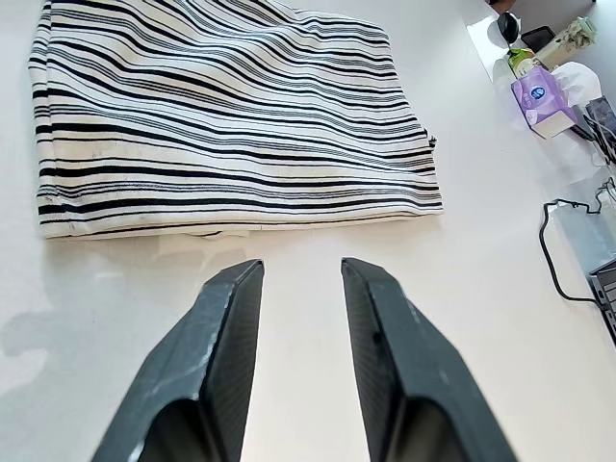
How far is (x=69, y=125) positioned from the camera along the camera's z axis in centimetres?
15.1

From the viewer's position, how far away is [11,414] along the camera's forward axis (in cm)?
10.6

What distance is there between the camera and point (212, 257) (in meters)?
0.168

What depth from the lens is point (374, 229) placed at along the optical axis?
239mm

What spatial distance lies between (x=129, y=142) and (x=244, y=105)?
91mm

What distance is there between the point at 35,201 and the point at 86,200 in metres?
0.020

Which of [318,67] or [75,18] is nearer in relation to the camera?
[75,18]

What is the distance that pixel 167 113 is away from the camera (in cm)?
18.5

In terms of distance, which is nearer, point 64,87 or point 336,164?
point 64,87

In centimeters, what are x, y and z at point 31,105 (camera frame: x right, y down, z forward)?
(-14.2, -7.4, 14.8)

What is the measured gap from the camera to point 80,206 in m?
0.142

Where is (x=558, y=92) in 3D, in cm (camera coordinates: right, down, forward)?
(50.4, -31.2, 57.8)

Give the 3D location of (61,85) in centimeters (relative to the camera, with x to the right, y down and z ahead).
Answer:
(-13.4, -8.9, 15.7)

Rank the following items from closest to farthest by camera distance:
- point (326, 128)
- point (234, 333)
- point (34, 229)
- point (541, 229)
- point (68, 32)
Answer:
point (234, 333), point (34, 229), point (68, 32), point (326, 128), point (541, 229)

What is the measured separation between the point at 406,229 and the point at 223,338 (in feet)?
0.743

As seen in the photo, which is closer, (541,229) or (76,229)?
(76,229)

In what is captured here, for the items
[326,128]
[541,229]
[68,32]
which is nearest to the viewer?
[68,32]

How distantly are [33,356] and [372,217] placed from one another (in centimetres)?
21.8

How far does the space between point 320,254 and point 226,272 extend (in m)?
0.125

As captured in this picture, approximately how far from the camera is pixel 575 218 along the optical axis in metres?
0.497

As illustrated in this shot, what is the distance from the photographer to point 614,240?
1.905 ft

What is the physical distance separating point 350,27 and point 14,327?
1.250ft

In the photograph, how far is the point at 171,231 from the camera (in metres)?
0.161
